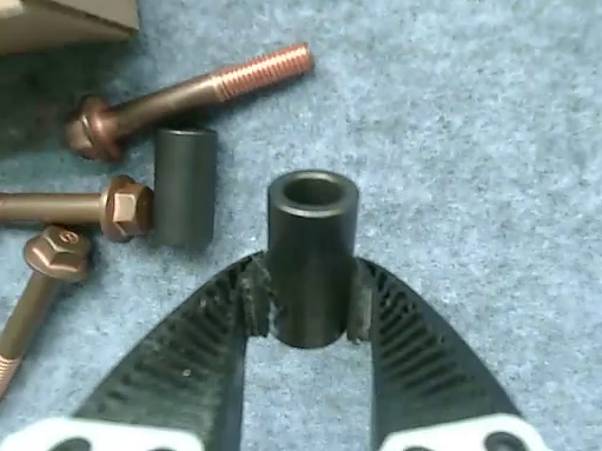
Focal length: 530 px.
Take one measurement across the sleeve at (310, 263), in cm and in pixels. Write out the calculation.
Real size ≈ 4.0 cm
Edge pixels: (307, 348), (314, 170)
Size in pixels = √((314 − 307)² + (348 − 170)²) = 178 px
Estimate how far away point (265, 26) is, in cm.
15.7
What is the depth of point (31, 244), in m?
0.16
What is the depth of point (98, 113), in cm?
15.3
